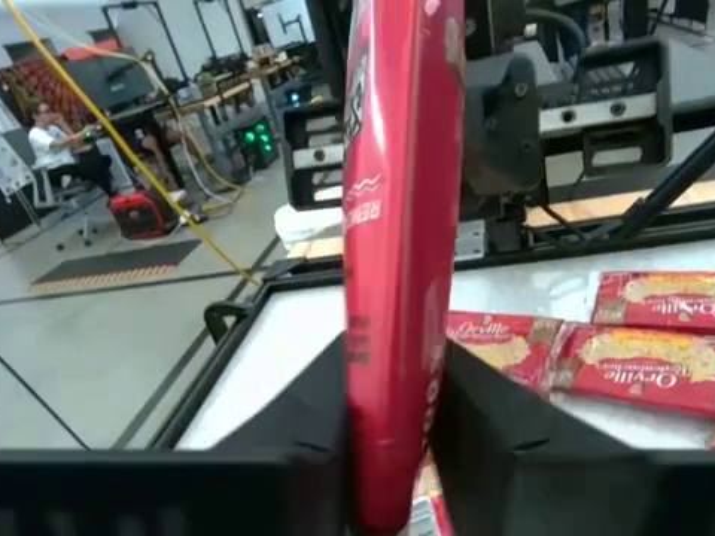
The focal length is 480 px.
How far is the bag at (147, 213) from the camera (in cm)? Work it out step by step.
Actual size ≈ 50.8 cm
Edges: (116, 220), (172, 209)
Size in pixels = √((172 - 116)² + (220 - 209)²) = 57 px
Distance = focal length · actual size / size in pixels = 480 · 50.8 / 57 = 427.8 cm
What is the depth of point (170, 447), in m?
0.516
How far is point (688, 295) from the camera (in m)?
0.474
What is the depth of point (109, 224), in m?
4.903
